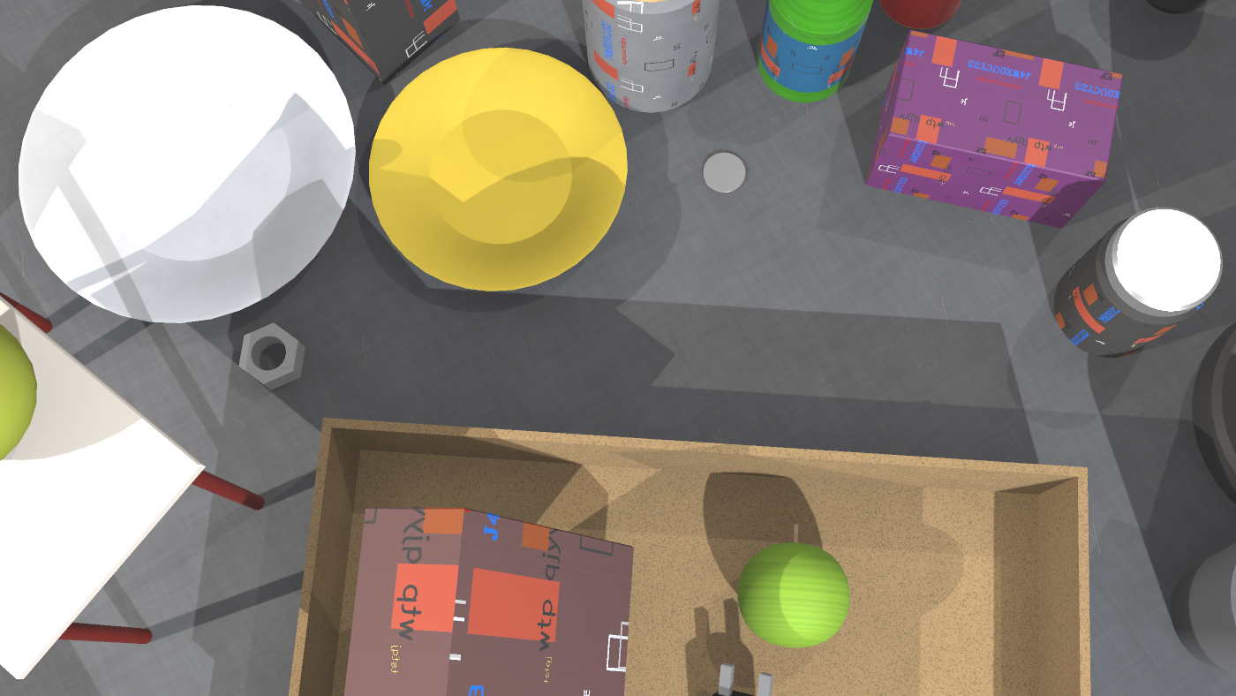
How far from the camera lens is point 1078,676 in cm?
66.2

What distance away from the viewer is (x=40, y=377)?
1.996 ft

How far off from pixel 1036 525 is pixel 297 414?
0.43 m

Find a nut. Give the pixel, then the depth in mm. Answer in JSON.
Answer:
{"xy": [257, 347], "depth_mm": 776}

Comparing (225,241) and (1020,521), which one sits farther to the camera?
(225,241)

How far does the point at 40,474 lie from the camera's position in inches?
23.53

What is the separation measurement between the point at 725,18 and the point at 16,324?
1.488 ft

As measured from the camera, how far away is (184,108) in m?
0.82

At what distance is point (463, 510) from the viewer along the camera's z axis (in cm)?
59.5

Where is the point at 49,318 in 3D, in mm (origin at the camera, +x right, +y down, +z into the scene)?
(-342, -18, 794)

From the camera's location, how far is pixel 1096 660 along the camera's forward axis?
2.405 feet

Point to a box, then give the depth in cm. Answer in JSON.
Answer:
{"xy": [994, 129], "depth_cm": 72.5}

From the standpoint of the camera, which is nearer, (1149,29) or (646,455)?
(646,455)

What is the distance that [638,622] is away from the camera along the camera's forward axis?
741mm

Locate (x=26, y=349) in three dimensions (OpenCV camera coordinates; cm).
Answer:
(-27.4, 0.1, 61.2)

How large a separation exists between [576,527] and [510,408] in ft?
0.26

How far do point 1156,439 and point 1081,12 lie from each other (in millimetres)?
271

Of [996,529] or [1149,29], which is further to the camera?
[1149,29]

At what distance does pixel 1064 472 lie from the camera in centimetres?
68.3
